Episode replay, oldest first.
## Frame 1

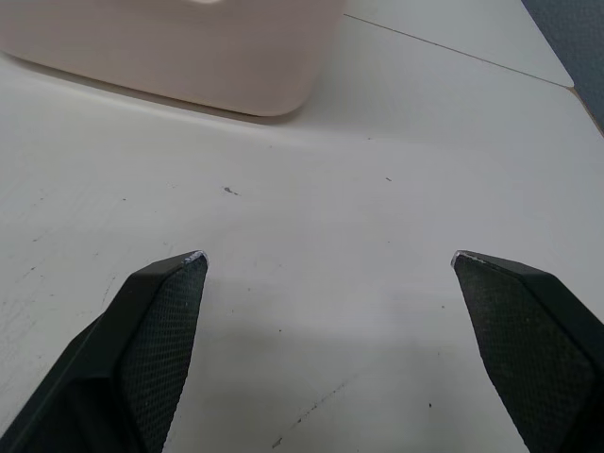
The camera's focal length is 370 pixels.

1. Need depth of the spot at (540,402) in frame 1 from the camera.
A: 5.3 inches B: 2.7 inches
B
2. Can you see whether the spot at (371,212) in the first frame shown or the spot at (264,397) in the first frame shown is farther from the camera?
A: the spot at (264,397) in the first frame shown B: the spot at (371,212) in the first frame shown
B
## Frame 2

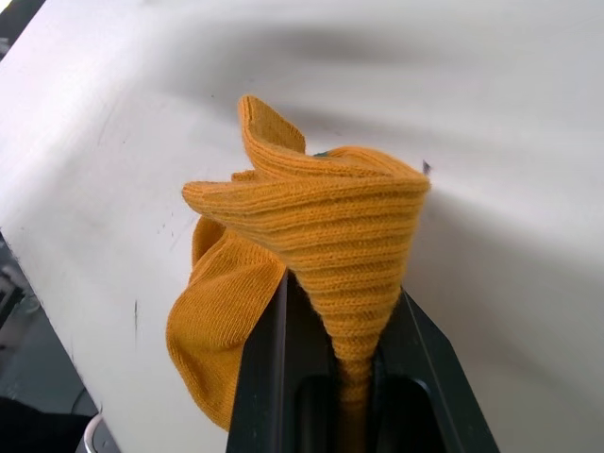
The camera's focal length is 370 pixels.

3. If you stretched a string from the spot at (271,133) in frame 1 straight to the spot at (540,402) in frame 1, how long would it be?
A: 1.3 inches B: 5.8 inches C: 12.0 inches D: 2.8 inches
B
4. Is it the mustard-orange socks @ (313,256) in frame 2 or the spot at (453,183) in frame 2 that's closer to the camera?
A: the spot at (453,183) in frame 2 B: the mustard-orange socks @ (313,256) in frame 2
B
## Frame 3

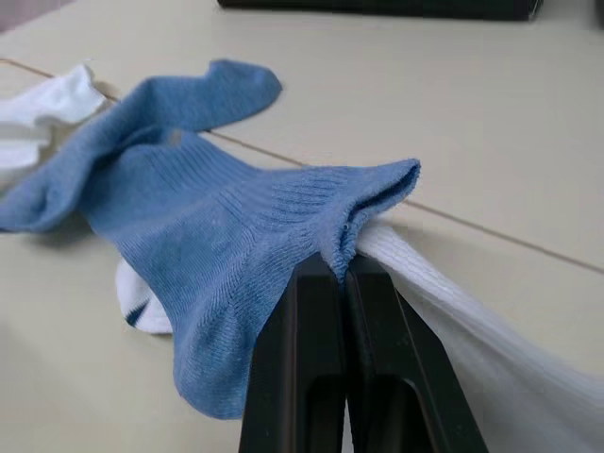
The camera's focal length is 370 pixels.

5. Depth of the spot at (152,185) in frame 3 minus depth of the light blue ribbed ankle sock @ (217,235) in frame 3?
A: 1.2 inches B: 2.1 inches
B
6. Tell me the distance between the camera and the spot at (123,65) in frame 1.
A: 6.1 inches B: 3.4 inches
A
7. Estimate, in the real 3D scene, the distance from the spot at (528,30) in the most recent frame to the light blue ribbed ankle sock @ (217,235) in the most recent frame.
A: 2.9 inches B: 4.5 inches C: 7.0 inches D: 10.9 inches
D
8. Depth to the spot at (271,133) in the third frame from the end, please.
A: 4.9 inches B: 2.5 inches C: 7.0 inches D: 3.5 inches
C
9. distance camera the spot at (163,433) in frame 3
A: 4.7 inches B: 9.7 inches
A
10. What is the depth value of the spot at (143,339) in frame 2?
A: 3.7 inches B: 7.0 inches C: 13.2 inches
B
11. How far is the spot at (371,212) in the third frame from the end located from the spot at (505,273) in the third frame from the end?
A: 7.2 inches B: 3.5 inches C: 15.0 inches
B
